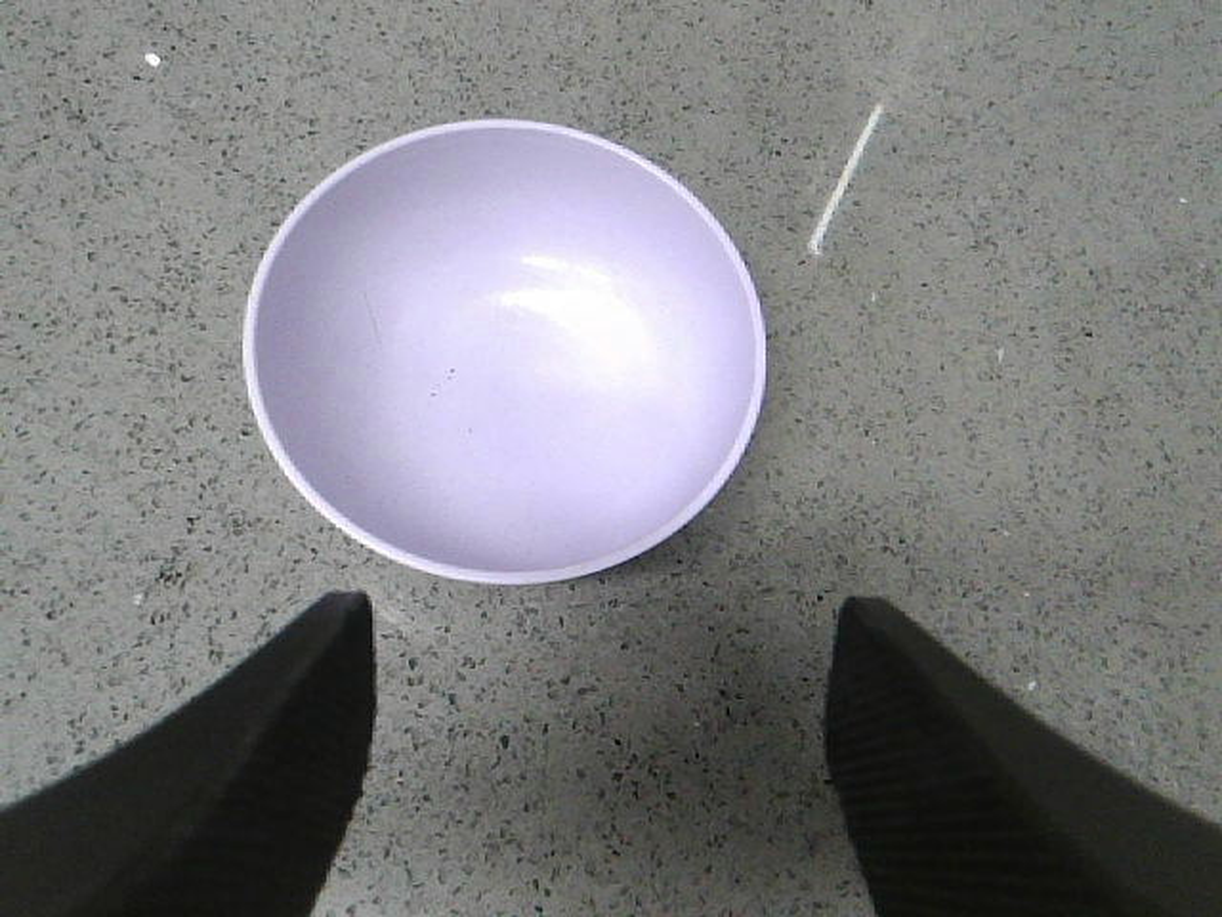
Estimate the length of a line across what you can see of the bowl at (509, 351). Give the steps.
Actual size ≈ 13.2 cm
Edge pixels: (245, 351), (764, 351)
Size in pixels = 764 − 245 = 519 px
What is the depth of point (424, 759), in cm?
25.8
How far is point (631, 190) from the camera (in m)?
0.28
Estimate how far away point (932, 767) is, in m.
0.09
